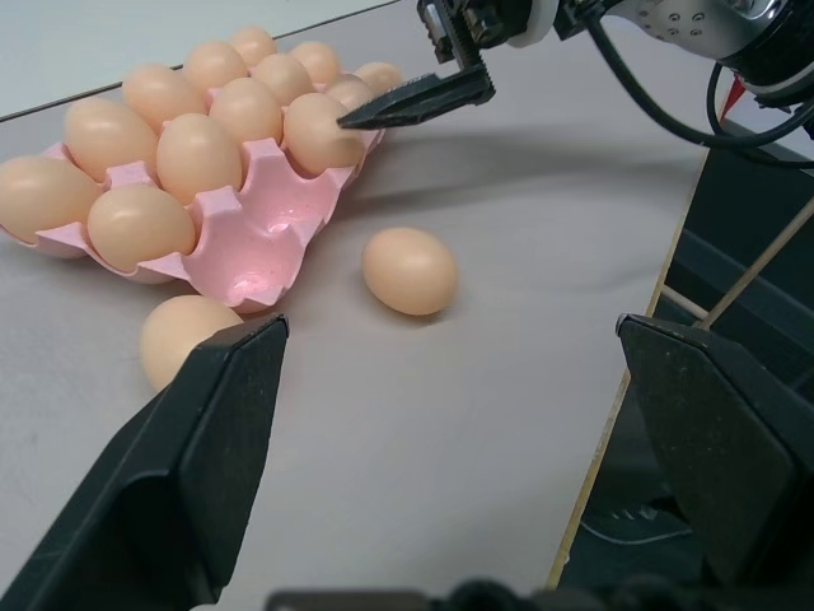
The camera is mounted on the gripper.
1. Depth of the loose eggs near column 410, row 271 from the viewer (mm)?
223 millimeters from the camera.
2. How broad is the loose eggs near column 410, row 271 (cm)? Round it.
Looks like 4 centimeters.
